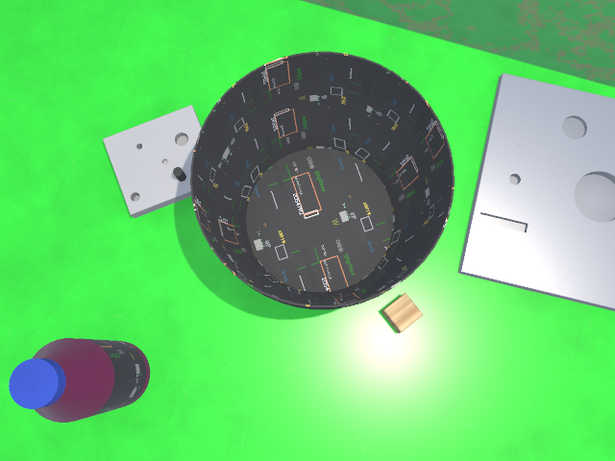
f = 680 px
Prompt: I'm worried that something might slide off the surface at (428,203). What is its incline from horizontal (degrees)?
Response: About 83 deg.

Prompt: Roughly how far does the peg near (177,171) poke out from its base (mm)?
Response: About 19 mm.

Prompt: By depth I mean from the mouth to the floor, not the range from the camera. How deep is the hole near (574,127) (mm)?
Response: About 5 mm.

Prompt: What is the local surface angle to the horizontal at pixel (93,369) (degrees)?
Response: About 67 deg.

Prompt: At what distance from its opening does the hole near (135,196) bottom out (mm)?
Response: About 11 mm.

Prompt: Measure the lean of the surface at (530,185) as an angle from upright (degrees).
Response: About 90 deg.

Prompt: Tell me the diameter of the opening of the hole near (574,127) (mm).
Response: About 22 mm.

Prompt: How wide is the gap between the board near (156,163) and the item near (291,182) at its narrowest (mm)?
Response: About 23 mm.

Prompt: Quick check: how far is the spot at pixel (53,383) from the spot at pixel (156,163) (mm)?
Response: About 248 mm.

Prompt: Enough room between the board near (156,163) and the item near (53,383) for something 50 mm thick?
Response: Yes.

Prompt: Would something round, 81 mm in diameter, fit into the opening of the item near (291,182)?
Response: Yes.

